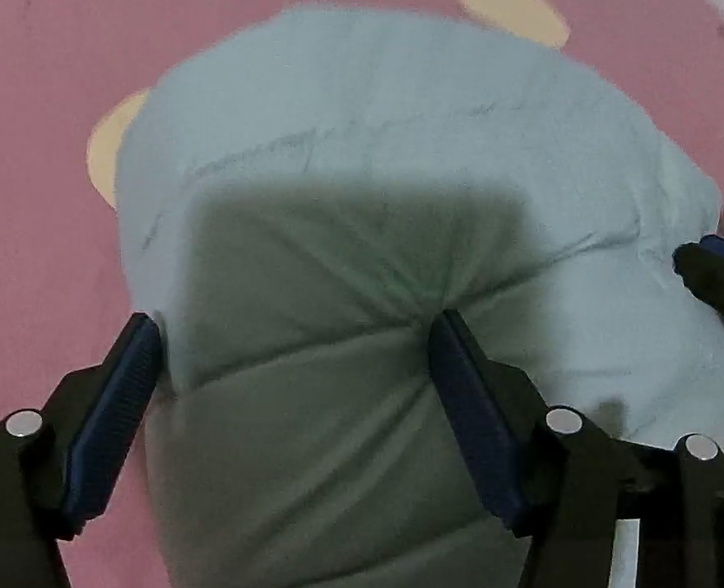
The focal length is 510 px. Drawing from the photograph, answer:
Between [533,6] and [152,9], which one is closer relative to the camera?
[152,9]

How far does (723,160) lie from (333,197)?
39.8cm

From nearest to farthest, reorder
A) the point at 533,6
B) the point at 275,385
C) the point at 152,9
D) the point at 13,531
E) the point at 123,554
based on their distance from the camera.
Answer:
the point at 13,531, the point at 275,385, the point at 123,554, the point at 152,9, the point at 533,6

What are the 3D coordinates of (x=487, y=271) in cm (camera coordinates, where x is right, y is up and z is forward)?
(3.5, 0.5, 14.0)

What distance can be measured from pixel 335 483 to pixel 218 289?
0.177 ft

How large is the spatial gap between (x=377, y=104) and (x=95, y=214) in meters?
0.12

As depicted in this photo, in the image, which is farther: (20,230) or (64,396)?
(20,230)

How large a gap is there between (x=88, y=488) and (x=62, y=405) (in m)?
0.02

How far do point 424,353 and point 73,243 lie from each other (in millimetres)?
143

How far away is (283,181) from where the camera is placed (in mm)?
129

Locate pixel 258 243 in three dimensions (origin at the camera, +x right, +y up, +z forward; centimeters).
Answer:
(-2.5, 1.2, 12.4)

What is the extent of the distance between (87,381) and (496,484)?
75mm

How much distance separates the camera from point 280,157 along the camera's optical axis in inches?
5.15

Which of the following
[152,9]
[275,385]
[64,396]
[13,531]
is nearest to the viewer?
[13,531]

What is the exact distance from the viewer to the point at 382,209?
0.13 metres

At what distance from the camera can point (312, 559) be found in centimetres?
10.0

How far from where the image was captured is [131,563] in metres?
0.14

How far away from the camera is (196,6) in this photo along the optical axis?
0.861 feet

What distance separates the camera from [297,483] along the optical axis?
10.6 centimetres

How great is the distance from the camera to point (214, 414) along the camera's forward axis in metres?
0.11

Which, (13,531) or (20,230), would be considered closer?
(13,531)

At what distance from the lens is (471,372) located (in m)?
0.10

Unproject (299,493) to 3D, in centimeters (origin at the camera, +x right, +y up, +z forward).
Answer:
(-1.2, -4.4, 10.5)
